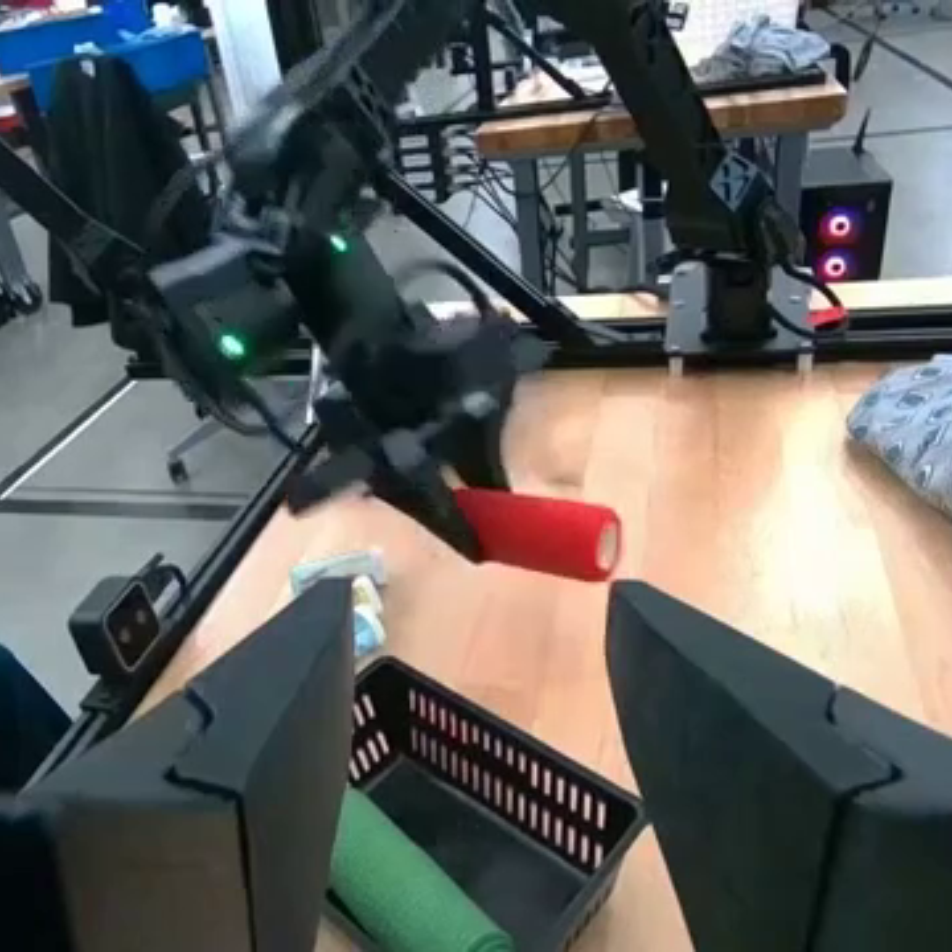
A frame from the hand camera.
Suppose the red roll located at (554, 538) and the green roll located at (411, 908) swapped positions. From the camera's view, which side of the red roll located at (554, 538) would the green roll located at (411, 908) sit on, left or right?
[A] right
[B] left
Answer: A
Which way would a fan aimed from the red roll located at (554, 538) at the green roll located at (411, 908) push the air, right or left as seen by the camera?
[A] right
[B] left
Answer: B
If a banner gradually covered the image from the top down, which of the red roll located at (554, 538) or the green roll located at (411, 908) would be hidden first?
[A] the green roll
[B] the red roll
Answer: B
